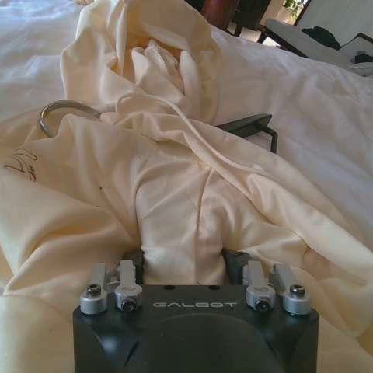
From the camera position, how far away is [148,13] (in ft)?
1.34

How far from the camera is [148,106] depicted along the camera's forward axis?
30.0 centimetres

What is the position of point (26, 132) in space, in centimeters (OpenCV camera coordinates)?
(-14.5, -4.9, 26.6)

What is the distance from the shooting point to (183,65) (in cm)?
38.4

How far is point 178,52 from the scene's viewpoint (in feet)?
1.35

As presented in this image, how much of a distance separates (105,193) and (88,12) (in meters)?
0.30

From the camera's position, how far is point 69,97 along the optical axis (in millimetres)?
316

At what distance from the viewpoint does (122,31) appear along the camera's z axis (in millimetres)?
364

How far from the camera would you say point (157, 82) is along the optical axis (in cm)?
33.3

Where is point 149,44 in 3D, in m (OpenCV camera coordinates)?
(-0.048, -0.186, 0.394)

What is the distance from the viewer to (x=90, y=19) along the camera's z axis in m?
0.38

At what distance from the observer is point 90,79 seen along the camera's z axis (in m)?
0.34

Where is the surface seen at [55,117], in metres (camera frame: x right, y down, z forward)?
(-0.125, -0.066, 0.283)
